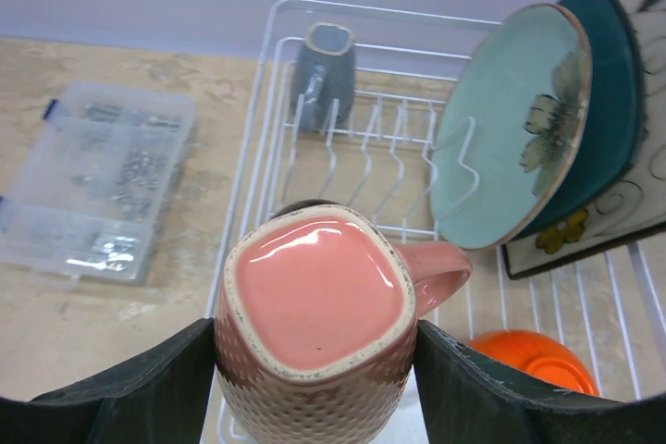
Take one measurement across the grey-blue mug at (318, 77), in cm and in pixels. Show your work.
Physical size ≈ 5.9 cm
Endpoints: (293, 76), (354, 79)
Size in pixels = √((354 - 293)² + (79 - 76)²) = 61 px
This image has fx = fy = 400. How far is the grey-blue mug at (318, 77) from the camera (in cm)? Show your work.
Distance = focal length · physical size / size in pixels = 400 · 5.9 / 61 = 38.7 cm
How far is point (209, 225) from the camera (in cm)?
40.5
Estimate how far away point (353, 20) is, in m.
0.469
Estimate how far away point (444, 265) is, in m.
0.145
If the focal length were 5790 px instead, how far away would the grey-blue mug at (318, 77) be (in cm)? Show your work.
Distance = focal length · physical size / size in pixels = 5790 · 5.9 / 61 = 560.0 cm
